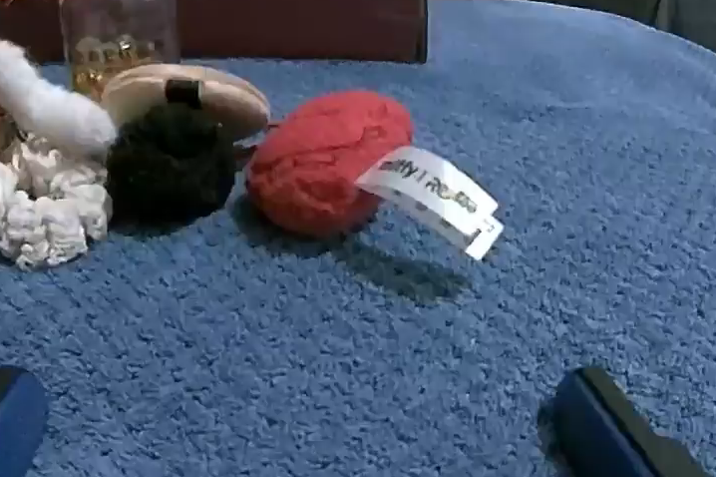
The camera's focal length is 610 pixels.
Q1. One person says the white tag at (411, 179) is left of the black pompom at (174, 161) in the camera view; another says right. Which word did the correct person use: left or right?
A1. right

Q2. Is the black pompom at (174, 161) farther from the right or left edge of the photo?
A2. right

